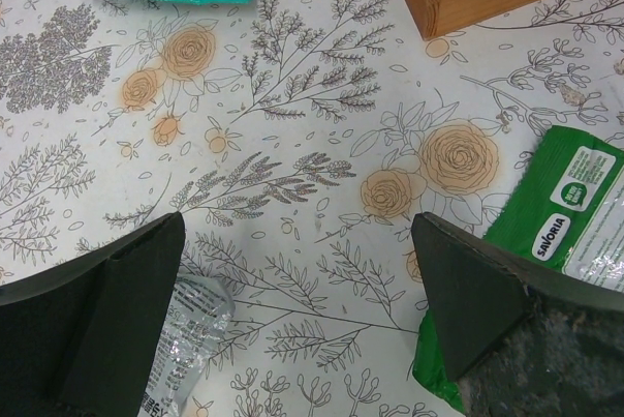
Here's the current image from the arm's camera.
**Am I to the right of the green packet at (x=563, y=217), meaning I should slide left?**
Nope.

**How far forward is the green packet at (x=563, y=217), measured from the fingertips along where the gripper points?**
About 1.7 centimetres, forward only.

